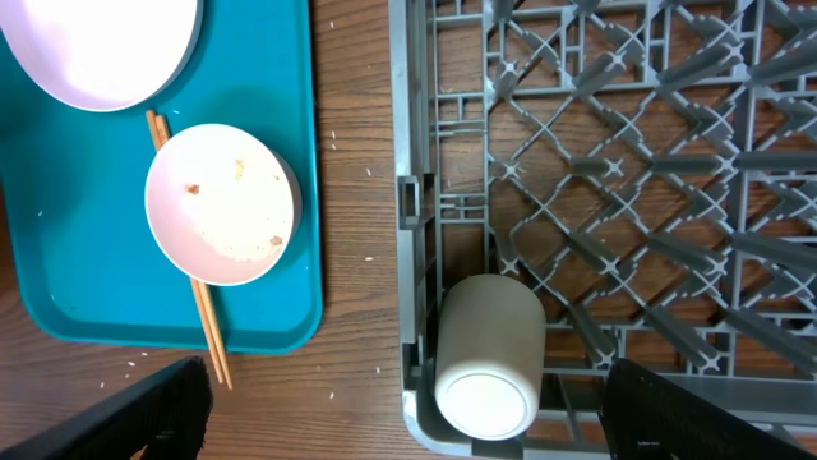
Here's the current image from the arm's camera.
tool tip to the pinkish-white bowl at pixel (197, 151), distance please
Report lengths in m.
Approximately 0.291 metres.
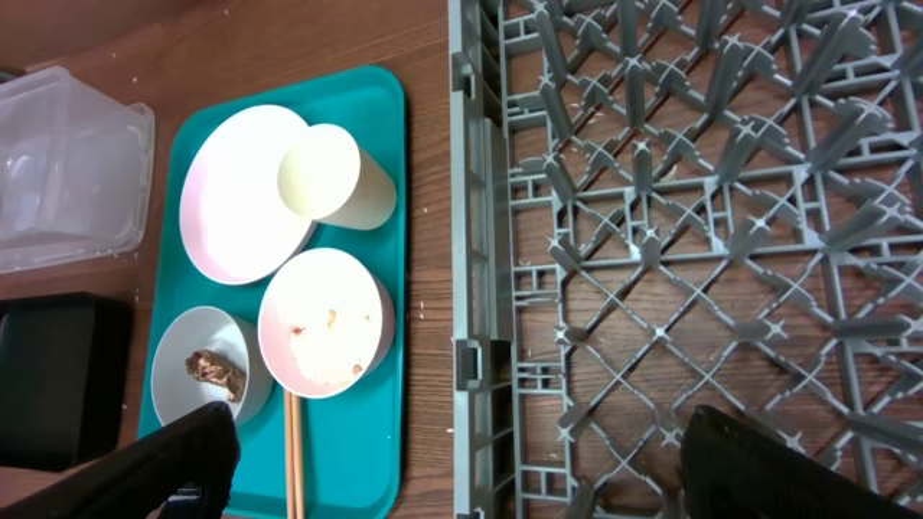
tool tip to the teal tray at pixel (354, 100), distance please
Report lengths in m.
Approximately 0.427 metres.
